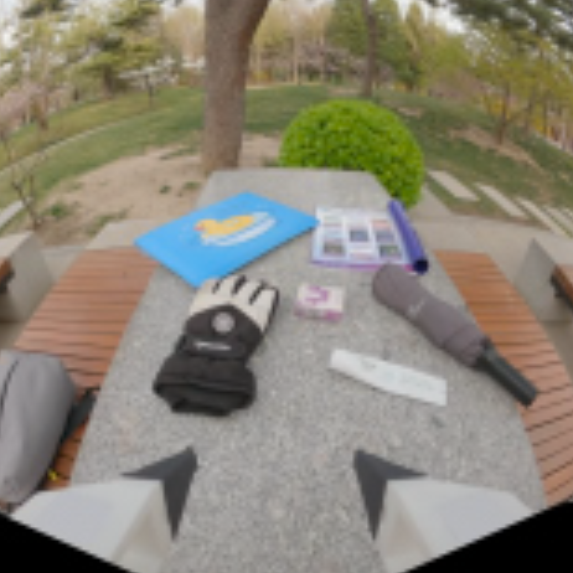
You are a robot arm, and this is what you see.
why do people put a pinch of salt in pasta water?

to season the pasta

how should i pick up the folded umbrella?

grip it gently around the middle

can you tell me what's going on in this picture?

a gripper is over a stone table in a park, with a glove, a folded umbrella, a blue folder with a duck on it, a white tube, a small box and a purple-edged booklet laid out on it.

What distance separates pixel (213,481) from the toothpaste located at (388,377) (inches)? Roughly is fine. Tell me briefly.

They're about 10 inches apart.

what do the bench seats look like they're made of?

they look like they're made of reddish-brown wooden slats.

